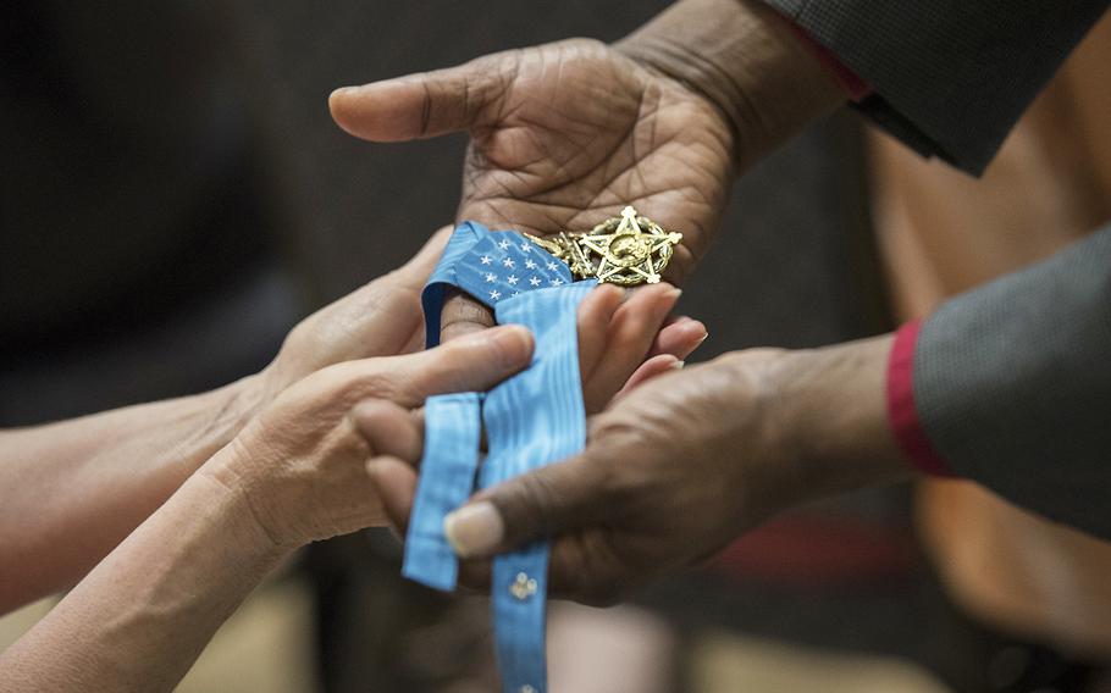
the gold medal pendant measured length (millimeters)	65
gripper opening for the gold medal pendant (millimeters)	32
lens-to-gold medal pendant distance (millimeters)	916
